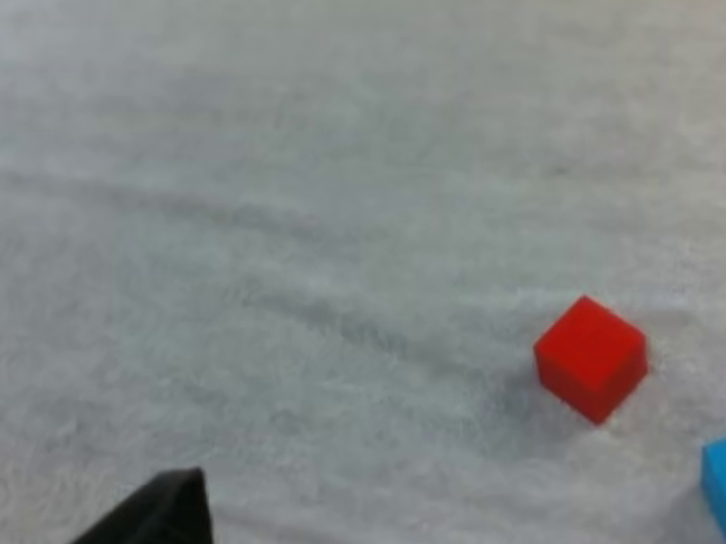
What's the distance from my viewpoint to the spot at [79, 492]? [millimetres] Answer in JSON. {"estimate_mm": 492}
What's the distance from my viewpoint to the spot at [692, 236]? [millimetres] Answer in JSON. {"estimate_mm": 493}
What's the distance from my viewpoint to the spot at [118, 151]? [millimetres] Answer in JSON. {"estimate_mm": 621}
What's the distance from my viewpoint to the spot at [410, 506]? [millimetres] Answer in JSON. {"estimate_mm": 444}
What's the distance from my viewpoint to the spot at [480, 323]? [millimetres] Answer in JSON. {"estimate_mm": 493}
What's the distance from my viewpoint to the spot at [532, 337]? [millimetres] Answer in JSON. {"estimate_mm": 481}
